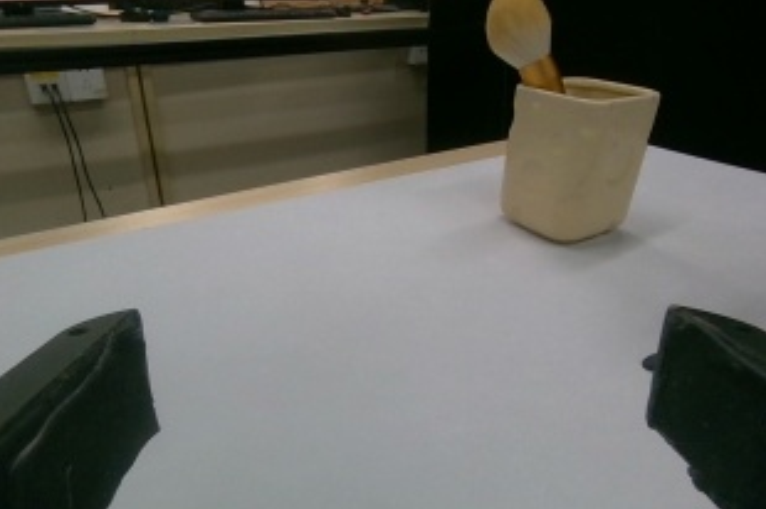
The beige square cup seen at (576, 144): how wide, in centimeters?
9.9 cm.
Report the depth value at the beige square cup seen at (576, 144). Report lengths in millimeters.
374 mm.
